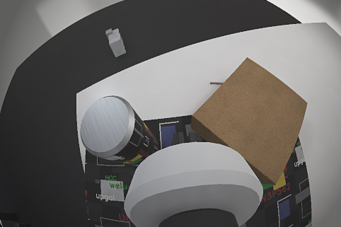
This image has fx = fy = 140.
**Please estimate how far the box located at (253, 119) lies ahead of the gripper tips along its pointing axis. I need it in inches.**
1.0 in

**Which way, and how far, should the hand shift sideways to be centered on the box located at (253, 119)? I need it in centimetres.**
10.1 cm right

